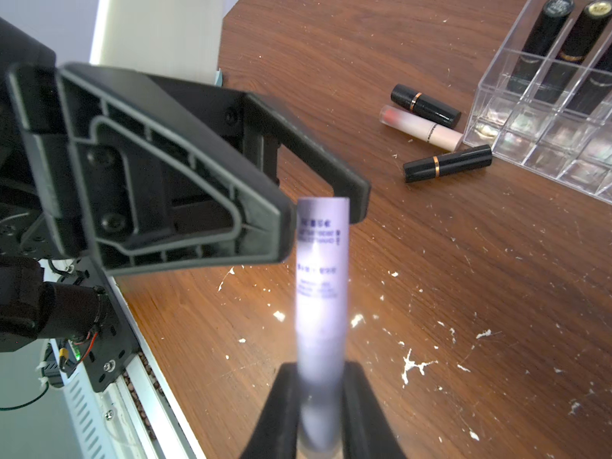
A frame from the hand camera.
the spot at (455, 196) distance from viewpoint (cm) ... 26.5
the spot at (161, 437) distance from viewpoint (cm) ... 28.0
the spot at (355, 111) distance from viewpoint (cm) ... 34.5
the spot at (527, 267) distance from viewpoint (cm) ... 22.4
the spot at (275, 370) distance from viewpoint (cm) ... 26.3
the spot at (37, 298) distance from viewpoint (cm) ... 29.4
